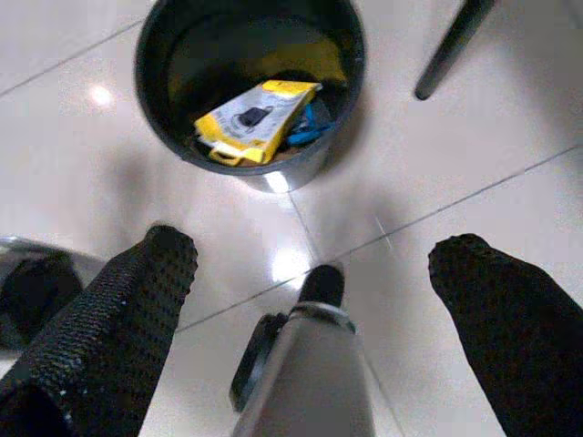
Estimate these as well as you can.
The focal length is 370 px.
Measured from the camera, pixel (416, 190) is 63 cm away.
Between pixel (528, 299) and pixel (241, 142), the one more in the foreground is pixel (528, 299).
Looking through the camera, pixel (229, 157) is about 50 cm away.
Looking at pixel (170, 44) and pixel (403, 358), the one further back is pixel (403, 358).
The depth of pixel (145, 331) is 7 cm.
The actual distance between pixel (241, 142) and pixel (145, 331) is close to 46 cm.
